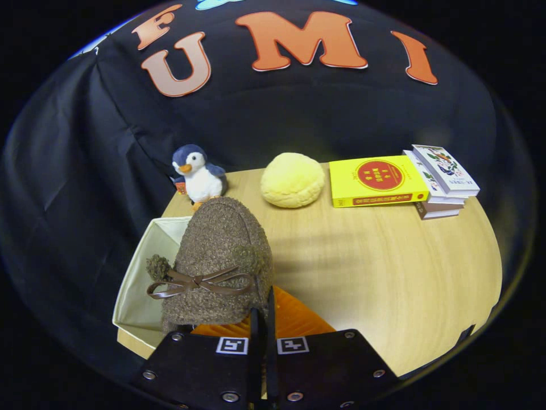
The distance between the lens and the open storage box at [145, 279] is 272 mm.
As the crow flies, the open storage box at [145, 279] to the spot at pixel [388, 180] is 627 mm.
From the look of it, the brown fuzzy slipper at [219, 257] is 128 mm from the camera.
Relative to the camera, the spot at pixel [329, 199] sits at a depth of 507 mm.
From where the picture was taken, the spot at pixel [388, 180] is about 432 mm away.
Looking through the camera, the spot at pixel [291, 122] is about 580 mm away.
